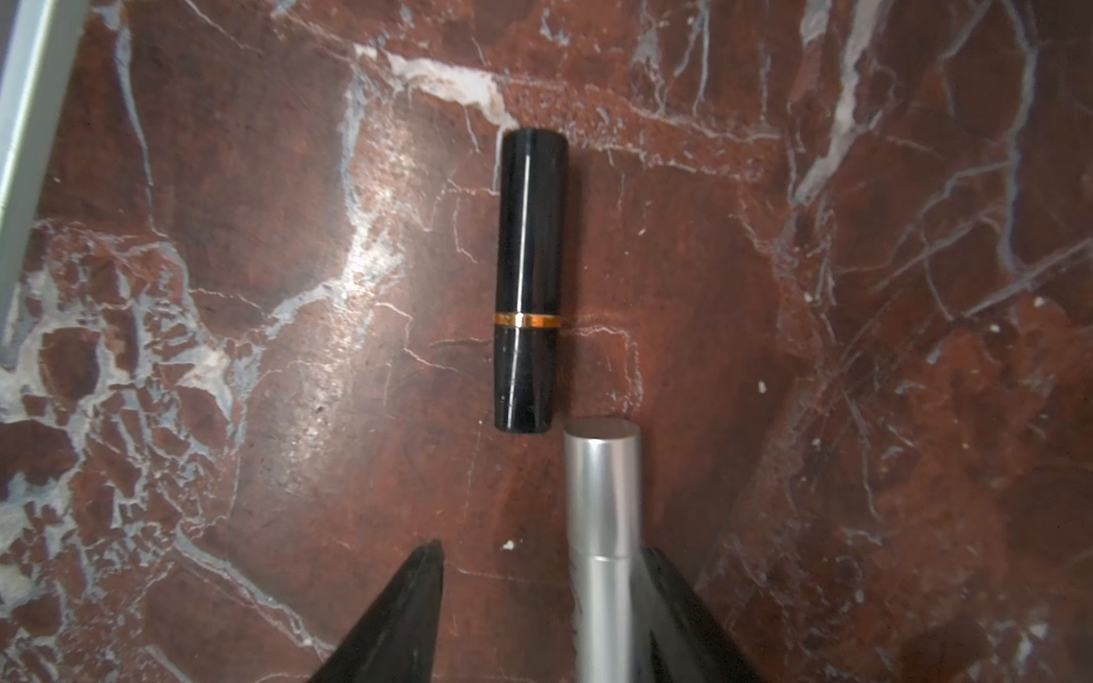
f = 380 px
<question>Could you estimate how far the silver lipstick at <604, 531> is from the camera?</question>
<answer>Approx. 109 mm</answer>
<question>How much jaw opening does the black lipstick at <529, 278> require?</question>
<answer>Approx. 18 mm</answer>
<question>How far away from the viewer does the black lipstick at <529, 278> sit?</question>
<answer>Approx. 106 mm</answer>
